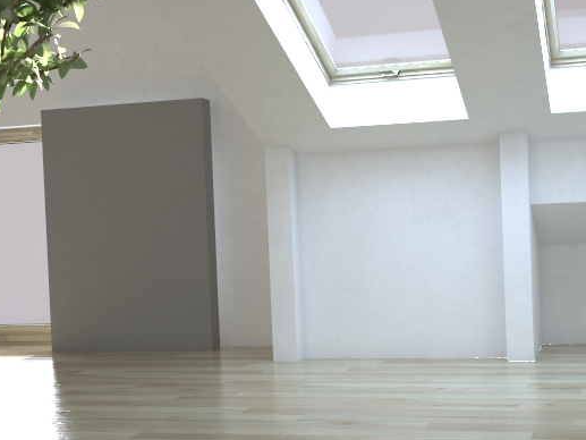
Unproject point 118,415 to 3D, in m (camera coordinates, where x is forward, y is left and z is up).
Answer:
(5.94, 1.03, -1.15)

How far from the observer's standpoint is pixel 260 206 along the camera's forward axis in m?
9.14

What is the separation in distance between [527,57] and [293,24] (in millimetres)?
1577

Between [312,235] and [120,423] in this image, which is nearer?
[120,423]

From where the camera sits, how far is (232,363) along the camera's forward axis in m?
8.03

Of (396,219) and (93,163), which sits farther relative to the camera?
(93,163)

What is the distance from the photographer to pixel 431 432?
16.6ft

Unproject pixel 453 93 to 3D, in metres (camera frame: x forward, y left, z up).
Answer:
(7.36, -1.18, 0.92)

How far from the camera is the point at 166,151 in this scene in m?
9.07

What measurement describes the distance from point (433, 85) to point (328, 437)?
3.26m

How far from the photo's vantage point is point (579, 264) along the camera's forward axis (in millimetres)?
8288

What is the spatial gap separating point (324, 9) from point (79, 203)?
3.54 meters

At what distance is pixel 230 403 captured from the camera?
6191 millimetres

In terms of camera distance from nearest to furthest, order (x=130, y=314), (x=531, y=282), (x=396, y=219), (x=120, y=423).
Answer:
(x=120, y=423)
(x=531, y=282)
(x=396, y=219)
(x=130, y=314)

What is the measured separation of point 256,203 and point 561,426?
181 inches

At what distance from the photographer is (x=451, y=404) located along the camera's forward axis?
5.81 metres

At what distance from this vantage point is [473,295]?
7716 millimetres

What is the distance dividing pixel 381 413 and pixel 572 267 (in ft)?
10.9

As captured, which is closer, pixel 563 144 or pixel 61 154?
pixel 563 144

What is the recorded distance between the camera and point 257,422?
553 centimetres

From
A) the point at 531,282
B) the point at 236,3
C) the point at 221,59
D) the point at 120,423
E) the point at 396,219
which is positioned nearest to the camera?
the point at 120,423

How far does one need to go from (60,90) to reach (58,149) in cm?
68

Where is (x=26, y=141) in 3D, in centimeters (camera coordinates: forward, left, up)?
(1007, 263, 77)
